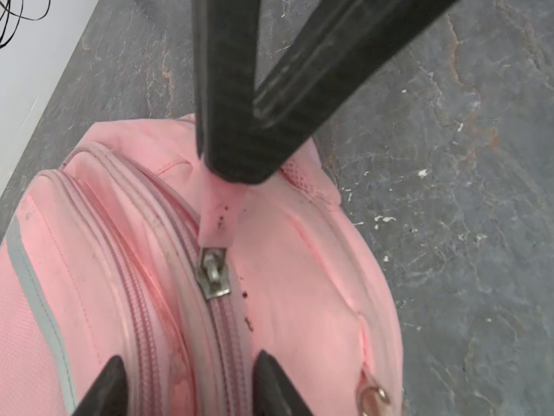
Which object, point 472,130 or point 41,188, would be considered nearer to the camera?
point 41,188

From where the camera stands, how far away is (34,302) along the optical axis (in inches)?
5.14

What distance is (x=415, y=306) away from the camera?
23.7 centimetres

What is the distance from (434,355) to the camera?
22.5cm

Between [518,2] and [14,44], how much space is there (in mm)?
701

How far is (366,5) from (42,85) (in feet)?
2.304

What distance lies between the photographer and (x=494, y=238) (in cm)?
23.9

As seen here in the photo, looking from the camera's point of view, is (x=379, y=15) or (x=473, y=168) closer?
(x=379, y=15)

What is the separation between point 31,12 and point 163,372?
28.69 inches

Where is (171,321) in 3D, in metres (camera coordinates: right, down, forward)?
(-0.032, 0.032, 0.099)

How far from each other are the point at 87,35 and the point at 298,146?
693mm

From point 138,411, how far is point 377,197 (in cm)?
21.9

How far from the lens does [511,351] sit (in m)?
0.217

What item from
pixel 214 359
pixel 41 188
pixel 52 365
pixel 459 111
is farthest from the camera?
pixel 459 111

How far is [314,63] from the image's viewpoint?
0.233ft

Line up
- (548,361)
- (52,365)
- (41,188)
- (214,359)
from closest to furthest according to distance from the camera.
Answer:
(214,359)
(52,365)
(41,188)
(548,361)

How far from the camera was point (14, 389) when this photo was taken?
14.1cm

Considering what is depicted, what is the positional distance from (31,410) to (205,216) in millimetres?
128

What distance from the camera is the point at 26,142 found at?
1.748 ft

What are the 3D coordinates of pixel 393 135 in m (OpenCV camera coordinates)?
(0.084, -0.053, 0.284)

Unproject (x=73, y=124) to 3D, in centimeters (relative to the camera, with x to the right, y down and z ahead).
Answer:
(-32.4, -12.3, 46.5)

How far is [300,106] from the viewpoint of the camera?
0.072 metres

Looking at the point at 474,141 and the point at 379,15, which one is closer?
the point at 379,15
